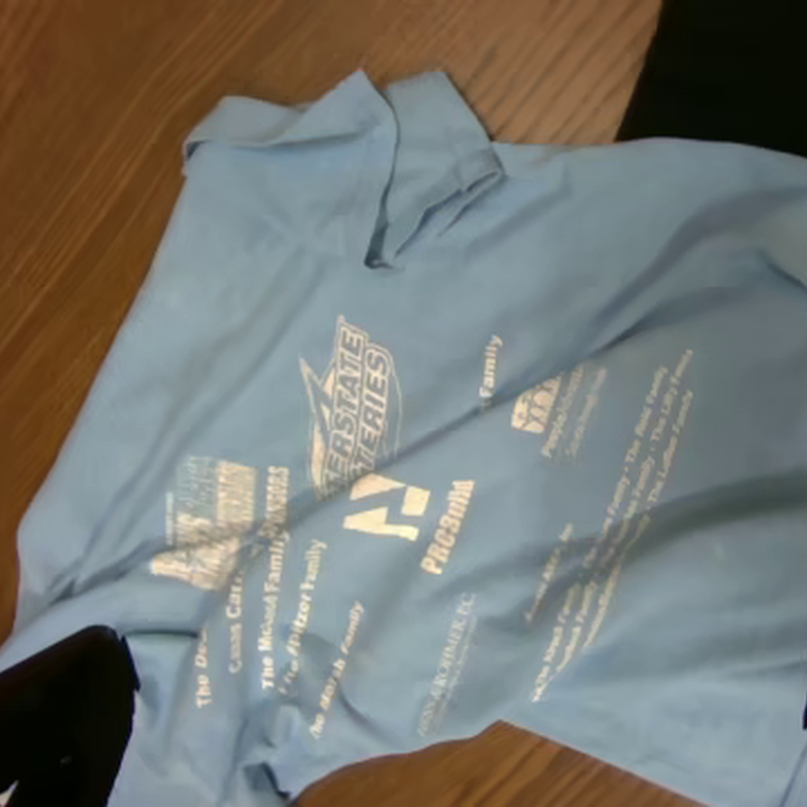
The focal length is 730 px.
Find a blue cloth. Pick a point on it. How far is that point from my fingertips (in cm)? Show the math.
Where the fingertips would meet: at (469, 667), depth ≈ 9.5 cm
Blue cloth: at (563, 422), depth ≈ 37.3 cm
Ahead = object depth - fingertip depth = 37.3 - 9.5 = 27.8 cm
Right of the fingertips ≈ 4.8 cm
Down from the fingertips ≈ -2.4 cm
Straight-line distance = √(ahead² + right² + down²) = √(27.8² + 4.8² + (-2.4)²) = 28.3 cm
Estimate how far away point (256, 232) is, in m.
0.373
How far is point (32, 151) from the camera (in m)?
0.411
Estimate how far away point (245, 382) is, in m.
0.406
